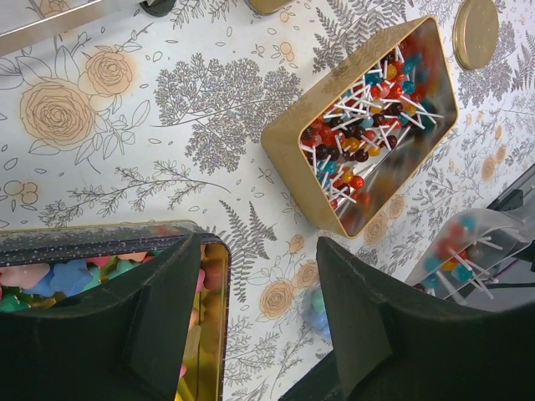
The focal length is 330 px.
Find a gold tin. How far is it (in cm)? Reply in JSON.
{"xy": [281, 135], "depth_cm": 25.2}
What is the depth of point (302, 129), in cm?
23.7
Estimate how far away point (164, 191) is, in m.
0.24
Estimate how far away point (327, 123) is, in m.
0.30
